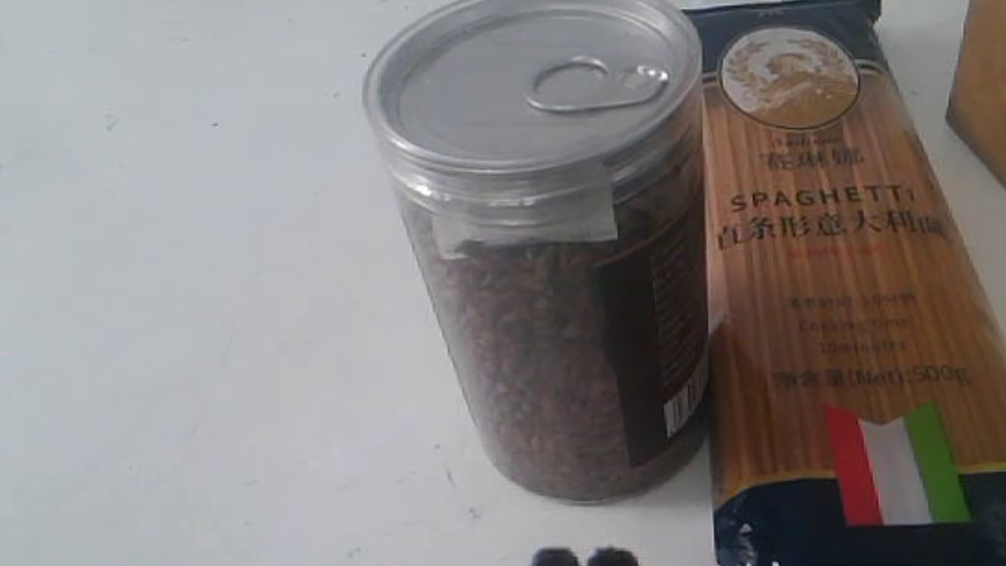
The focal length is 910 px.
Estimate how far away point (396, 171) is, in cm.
19.0
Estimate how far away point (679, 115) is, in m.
0.19
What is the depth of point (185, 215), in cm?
38.5
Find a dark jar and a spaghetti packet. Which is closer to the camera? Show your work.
Dark jar: at (546, 285), depth ≈ 19.9 cm
Spaghetti packet: at (853, 304), depth ≈ 26.5 cm
Comparison: 19.9 < 26.5
Closer: dark jar
